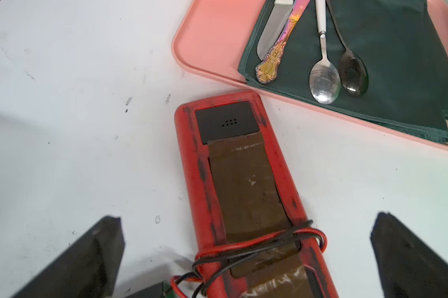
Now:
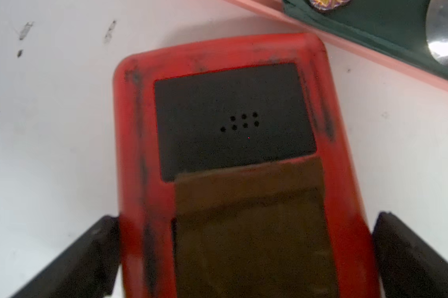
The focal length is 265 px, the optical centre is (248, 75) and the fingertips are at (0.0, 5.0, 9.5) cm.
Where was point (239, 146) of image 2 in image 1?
[230, 130]
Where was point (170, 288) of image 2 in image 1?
[210, 180]
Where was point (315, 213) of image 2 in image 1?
[262, 152]
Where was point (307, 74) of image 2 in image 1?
[253, 104]
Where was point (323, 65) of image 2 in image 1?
[259, 100]
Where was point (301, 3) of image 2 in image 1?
[254, 81]
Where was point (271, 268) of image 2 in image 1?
[247, 172]
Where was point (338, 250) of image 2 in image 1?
[272, 164]
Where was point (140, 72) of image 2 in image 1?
[189, 108]
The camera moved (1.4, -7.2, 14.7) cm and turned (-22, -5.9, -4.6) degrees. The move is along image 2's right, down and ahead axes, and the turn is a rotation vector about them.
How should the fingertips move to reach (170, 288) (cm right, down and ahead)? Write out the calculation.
Match in image 1: (210, 180)
Lens distortion: small
Corrected for the turn = (210, 180) rotated by (22, 5.9, 4.6) degrees = (236, 71)
Shift in y = 71 − 288 = -217 px
Pixels from centre = 71 − 75 = -4 px
Depth = (focal length × move down − pixels from centre × move ahead) / shift = (265 × (-7.2) − (-4) × 14.7) / (-217) = (-1908 − (-58.8)) / (-217) = -1849.2 / (-217) = 8.5 cm
Right of the camera ≈ -2.5 cm
Down from the camera ≈ 6.4 cm
Offset = (right, down, depth) − fingertips = (-2.5, 6.4, 8.5) − (0.0, 5.0, 9.5) = (-2.5, 1.4, -1.0) cm
Between the fingers? maybe
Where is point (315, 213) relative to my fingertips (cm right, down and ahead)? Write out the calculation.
Match in image 1: (262, 152)
Lens distortion: small
Corrected for the turn = (262, 152) rotated by (22, 5.9, 4.6) degrees = (287, 50)
Shift in y = 50 − 213 = -163 px
Pixels from centre = 50 − 75 = -25 px
Depth = (focal length × move down − pixels from centre × move ahead) / shift = (265 × (-7.2) − (-25) × 14.7) / (-163) = (-1908 − (-367.5)) / (-163) = -1540.5 / (-163) = 9.5 cm
Right of the camera ≈ 2.4 cm
Down from the camera ≈ 4.6 cm
Offset = (right, down, depth) − fingertips = (2.4, 4.6, 9.5) − (0.0, 5.0, 9.5) = (2.4, -0.4, 0.0) cm
Between the fingers? maybe
